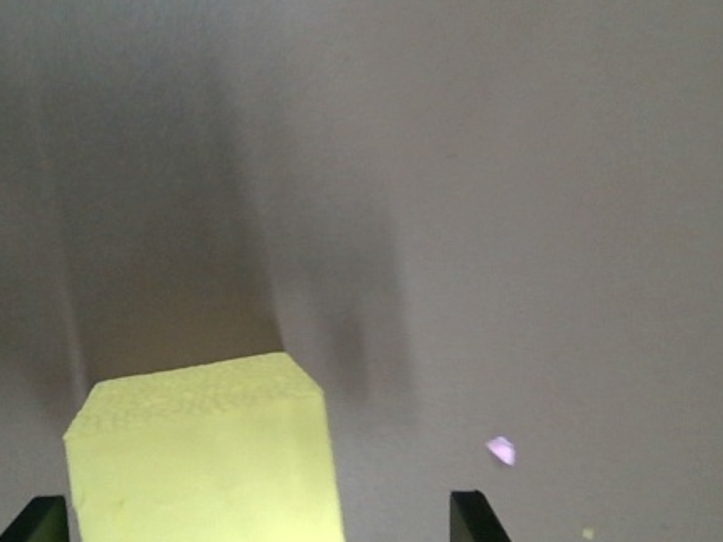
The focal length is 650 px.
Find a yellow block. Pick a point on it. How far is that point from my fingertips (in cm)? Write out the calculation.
Where the fingertips would meet: pixel (261, 501), depth ≈ 16.4 cm
Yellow block: pixel (201, 467), depth ≈ 14.5 cm
Ahead = object depth - fingertip depth = 14.5 - 16.4 = -1.9 cm
Right of the fingertips ≈ -1.2 cm
Down from the fingertips ≈ -1.4 cm
Distance = √(ahead² + right² + down²) = √((-1.9)² + (-1.2)² + (-1.4)²) = 2.6 cm
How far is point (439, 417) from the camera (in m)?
0.213
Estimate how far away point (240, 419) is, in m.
0.147
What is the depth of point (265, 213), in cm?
20.1
